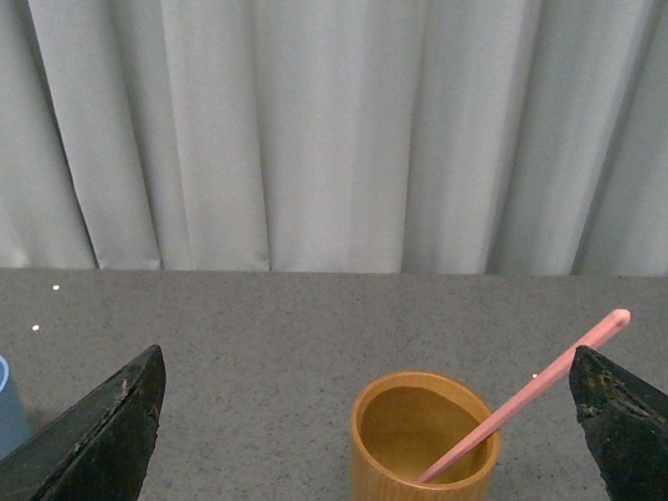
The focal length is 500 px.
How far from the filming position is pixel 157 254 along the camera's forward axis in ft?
2.06

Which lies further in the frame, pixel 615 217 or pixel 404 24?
pixel 615 217

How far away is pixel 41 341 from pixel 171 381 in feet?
0.54

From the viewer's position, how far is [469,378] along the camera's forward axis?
0.48 metres

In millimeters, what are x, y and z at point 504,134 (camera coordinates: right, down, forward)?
(193, -131, 563)

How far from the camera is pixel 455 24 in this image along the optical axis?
20.53 inches

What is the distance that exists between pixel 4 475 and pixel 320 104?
1.676ft

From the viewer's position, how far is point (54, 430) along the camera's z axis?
0.07 metres

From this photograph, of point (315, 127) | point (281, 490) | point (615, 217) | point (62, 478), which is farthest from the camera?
point (615, 217)

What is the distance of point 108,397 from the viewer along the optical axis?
0.263 ft

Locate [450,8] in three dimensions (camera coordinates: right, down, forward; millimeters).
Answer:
(120, -253, 513)

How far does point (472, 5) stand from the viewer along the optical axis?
50.6 centimetres

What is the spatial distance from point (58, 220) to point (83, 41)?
0.22 meters

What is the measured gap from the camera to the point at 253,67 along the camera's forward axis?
0.53 meters

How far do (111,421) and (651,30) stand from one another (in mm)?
645

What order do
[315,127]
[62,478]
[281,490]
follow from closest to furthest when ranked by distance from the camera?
[62,478] → [281,490] → [315,127]

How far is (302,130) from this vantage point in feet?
1.83

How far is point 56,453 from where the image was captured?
0.224 feet

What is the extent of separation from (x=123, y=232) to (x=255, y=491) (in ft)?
1.18

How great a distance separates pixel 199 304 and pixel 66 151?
22.5 centimetres

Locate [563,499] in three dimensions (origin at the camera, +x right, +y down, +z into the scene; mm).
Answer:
(172, 188, 375)

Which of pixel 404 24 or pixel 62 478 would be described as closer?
pixel 62 478
